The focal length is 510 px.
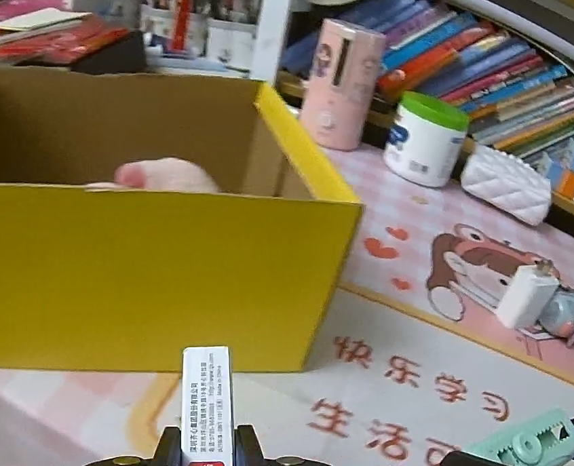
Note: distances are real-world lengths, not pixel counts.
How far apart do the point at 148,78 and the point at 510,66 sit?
566 mm

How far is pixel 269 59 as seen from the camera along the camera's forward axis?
28.45 inches

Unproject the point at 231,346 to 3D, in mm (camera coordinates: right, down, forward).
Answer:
(-31, 64, 279)

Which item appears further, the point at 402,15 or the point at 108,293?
the point at 402,15

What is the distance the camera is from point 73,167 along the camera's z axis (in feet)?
1.35

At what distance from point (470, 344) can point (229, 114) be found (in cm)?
27.3

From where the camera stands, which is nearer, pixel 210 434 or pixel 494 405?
pixel 210 434

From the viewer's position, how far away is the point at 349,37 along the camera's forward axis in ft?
1.95

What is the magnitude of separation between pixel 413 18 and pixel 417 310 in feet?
1.69

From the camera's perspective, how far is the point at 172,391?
0.889ft

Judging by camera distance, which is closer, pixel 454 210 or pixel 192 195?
pixel 192 195

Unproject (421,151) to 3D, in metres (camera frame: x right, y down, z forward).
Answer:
(0.169, -0.105, 0.619)

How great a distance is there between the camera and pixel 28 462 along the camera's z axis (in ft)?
0.83

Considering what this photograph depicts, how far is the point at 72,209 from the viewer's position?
0.21m

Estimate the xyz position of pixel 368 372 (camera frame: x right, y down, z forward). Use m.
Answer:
(0.056, 0.091, 0.326)

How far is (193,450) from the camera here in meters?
0.12

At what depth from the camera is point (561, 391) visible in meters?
0.36

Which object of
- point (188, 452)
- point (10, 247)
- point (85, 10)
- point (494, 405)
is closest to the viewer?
point (188, 452)

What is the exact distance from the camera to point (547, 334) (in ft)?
1.41

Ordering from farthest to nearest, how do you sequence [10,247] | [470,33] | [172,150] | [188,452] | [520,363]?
1. [470,33]
2. [172,150]
3. [520,363]
4. [10,247]
5. [188,452]

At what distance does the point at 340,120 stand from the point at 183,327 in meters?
0.45

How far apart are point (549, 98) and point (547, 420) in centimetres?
65.5

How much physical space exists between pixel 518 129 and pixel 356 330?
54.3 centimetres
